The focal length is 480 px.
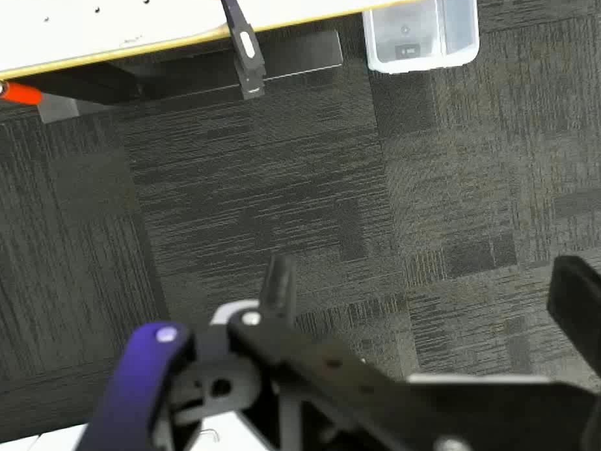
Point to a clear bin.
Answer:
(408,33)

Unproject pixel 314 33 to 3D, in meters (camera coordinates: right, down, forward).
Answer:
(0.035, -0.462, 1.148)

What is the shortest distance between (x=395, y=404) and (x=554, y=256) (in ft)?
4.67

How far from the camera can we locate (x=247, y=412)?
116 millimetres

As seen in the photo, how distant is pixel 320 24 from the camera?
3.829ft

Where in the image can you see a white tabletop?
(110, 29)

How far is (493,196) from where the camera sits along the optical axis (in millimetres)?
1280

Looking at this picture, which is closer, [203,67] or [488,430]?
[488,430]

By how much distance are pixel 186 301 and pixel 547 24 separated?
1.18 m

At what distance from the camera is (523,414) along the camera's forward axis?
85 millimetres

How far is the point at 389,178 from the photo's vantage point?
49.29 inches

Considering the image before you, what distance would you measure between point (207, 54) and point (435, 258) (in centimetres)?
78.3

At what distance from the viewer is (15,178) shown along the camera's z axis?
3.864 feet

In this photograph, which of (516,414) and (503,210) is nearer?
(516,414)

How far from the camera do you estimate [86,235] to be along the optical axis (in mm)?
1213

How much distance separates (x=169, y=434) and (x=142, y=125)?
118.4cm

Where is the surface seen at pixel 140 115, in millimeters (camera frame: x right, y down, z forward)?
(-381, -263, 1173)

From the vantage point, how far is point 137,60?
113.1 cm
